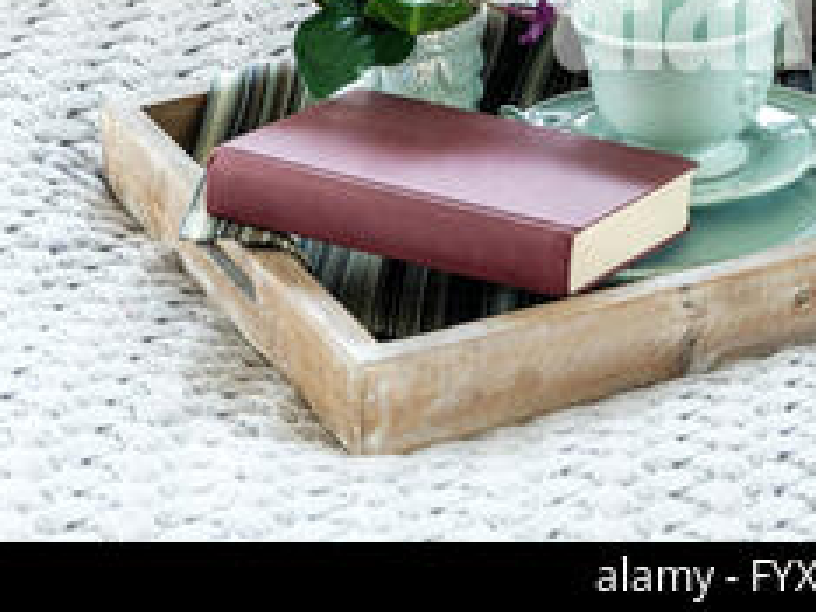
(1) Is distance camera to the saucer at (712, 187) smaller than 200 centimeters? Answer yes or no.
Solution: yes
